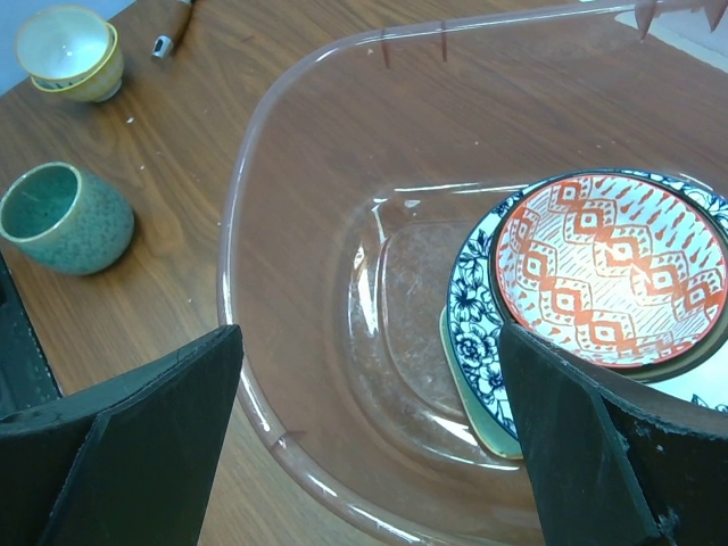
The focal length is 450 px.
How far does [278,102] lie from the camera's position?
1.025 feet

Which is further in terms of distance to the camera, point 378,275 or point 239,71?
point 239,71

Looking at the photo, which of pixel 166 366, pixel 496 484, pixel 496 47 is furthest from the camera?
pixel 496 484

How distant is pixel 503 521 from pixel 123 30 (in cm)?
79.0

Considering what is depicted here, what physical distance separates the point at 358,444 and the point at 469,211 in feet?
0.765

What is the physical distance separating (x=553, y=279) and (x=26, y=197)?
1.672 feet

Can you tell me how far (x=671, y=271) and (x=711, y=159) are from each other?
212 mm

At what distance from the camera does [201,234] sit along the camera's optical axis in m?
0.479

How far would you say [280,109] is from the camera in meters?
0.314

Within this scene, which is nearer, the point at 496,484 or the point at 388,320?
the point at 496,484

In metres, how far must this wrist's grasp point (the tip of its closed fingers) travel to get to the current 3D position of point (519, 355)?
0.048

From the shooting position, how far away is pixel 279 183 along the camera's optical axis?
0.329 m

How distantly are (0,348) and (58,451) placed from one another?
0.539 meters

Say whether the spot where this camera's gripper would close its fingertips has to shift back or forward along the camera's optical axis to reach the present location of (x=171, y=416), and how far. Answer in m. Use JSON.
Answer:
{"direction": "back", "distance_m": 0.051}

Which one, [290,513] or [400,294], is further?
[400,294]

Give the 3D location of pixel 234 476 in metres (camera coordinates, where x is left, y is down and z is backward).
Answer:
(0.117, 0.165, -0.375)

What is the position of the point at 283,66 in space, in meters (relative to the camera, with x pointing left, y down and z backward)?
(0.112, -0.267, -0.555)

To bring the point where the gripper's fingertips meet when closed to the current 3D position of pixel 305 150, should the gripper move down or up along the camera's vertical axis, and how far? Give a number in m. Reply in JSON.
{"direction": "up", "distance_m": 0.119}

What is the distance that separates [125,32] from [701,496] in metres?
0.822

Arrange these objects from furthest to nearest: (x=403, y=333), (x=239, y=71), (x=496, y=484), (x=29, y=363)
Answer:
1. (x=239, y=71)
2. (x=29, y=363)
3. (x=403, y=333)
4. (x=496, y=484)

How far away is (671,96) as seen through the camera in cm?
43.0

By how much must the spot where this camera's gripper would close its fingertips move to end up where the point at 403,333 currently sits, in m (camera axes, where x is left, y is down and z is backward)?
(-0.028, 0.029, -0.242)

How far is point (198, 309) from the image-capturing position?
1.456 ft

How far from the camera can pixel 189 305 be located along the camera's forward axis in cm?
44.8

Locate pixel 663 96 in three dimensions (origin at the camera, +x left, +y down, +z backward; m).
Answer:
(-0.284, -0.180, -0.432)

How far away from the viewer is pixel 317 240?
44.7cm

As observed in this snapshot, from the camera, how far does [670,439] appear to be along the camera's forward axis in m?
0.063
